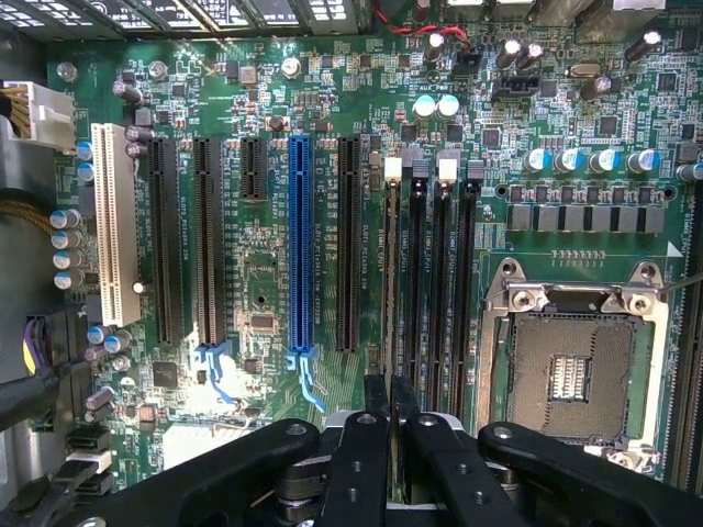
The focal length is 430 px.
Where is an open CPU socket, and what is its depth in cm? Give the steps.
Pixel: (572, 372)
Opposite edges: (481, 347), (663, 365)
Span in the image = √((663 - 481)² + (365 - 347)²) = 183 px
True span ≈ 7.6 cm
Depth = focal length × true span / span in the image = 430 × 7.6 / 183 = 17.9 cm
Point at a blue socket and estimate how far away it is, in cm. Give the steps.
Pixel: (297, 240)
Opposite edges: (300, 135), (301, 352)
Span in the image = √((301 - 300)² + (352 - 135)²) = 217 px
True span ≈ 9.0 cm
Depth = focal length × true span / span in the image = 430 × 9.0 / 217 = 17.8 cm
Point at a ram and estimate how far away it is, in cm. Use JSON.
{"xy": [390, 269], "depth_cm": 18.2}
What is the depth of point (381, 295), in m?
0.19
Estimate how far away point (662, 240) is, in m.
0.17
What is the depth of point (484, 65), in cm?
17.2
